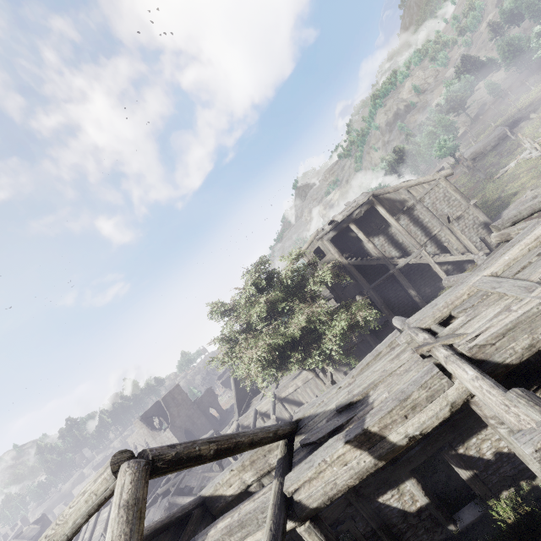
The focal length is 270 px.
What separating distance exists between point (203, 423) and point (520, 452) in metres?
47.1

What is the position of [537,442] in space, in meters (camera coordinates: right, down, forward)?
(3.11, 2.01, 3.15)

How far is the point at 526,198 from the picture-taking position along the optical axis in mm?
20812

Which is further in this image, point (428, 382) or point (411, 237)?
point (411, 237)

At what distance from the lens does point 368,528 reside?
8625 mm

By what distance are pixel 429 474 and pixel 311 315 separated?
7.74 meters

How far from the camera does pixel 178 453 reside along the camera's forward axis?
475 centimetres

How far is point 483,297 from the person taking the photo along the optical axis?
653 cm

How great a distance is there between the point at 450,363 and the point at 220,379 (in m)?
58.6

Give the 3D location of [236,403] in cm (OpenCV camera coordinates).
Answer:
(-327, 1274, 2588)

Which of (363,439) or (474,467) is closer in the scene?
(363,439)

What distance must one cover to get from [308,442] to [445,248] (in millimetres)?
20308

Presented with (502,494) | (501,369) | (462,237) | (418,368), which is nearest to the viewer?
(501,369)

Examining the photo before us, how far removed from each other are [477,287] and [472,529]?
24.1 ft

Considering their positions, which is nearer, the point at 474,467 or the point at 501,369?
the point at 501,369

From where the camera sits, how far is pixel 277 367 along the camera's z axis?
17.0 metres

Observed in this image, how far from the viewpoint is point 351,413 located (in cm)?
663

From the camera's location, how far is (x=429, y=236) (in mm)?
21328

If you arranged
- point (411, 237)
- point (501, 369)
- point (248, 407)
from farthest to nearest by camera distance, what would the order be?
point (248, 407)
point (411, 237)
point (501, 369)

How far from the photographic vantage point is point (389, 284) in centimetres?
2238

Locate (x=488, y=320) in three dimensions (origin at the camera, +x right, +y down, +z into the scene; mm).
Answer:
(4605, 1064, 5723)

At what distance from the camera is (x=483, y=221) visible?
20453 millimetres

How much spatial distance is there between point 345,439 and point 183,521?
6.68 m
